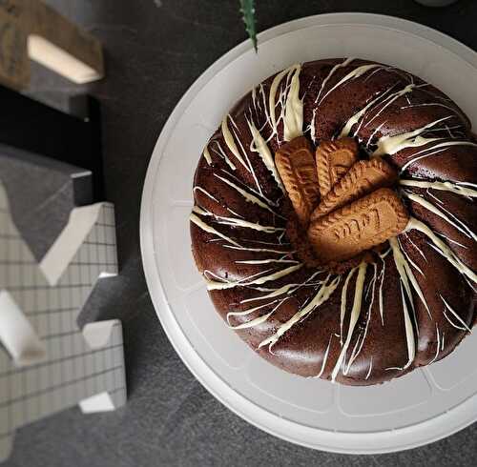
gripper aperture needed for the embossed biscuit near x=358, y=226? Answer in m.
0.029 meters wide.
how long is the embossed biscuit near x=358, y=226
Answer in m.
0.060 meters, roughly.
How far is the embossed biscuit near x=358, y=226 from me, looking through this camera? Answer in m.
The depth is 0.520 meters.
